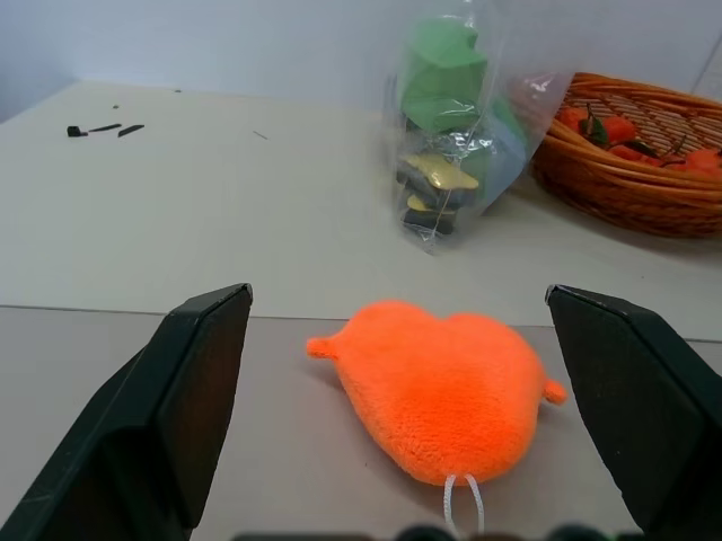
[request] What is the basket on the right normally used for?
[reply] It is normally used for holding or carrying things such as fruit.
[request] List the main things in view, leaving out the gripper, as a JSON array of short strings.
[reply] ["orange plush toy", "clear plastic bag with colourful pieces", "wicker basket", "small orange fruit-like items", "small dark pieces"]
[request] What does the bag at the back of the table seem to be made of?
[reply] It seems to be made of clear plastic.
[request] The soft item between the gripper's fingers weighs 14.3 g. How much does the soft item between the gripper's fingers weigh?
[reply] 14.3 g
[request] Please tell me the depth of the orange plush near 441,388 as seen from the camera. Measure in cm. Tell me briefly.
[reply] Looks like 16.7 cm.
